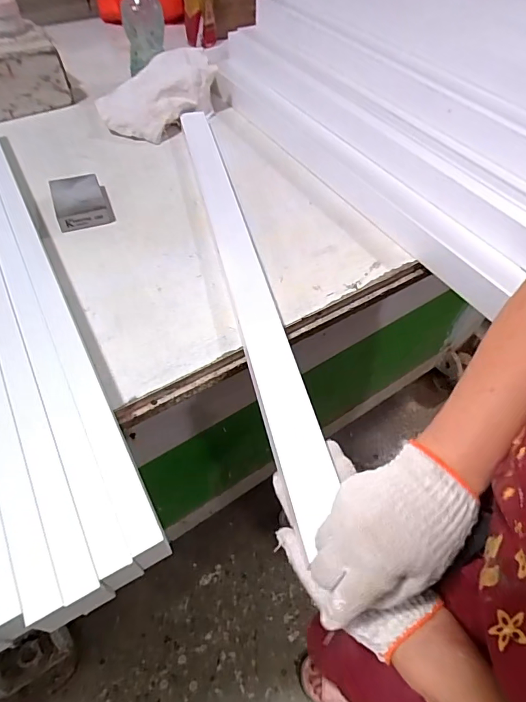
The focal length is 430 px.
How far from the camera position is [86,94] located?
0.97 metres

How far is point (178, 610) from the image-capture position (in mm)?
1087

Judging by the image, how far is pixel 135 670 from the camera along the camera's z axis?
101.0 centimetres

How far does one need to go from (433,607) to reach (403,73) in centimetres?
73.0

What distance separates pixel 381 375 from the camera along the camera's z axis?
3.976 ft

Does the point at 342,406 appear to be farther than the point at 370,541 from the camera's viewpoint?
Yes

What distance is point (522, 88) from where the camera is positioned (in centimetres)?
57.5

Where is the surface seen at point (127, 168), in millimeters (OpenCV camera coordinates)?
(-236, -317, 750)

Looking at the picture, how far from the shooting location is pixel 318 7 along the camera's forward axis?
0.88 meters

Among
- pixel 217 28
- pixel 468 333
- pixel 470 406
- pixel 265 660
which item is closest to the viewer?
pixel 470 406

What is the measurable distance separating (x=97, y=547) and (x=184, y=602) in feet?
2.99

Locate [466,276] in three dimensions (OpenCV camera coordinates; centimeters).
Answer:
(25.3, -9.3, 53.6)

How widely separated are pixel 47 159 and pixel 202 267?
0.41m

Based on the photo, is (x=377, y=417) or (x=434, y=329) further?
(x=377, y=417)

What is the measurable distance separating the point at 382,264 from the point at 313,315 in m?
0.14

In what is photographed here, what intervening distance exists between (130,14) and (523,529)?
1.11 m

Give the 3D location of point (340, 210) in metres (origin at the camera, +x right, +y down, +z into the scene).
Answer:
(0.120, -0.216, 0.662)

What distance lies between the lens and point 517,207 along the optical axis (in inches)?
20.78

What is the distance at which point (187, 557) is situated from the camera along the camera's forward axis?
1.17m

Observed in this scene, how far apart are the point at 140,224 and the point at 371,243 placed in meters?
0.35

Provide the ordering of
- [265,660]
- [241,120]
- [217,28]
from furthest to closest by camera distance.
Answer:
[217,28] → [265,660] → [241,120]

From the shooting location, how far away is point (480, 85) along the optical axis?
1.989ft
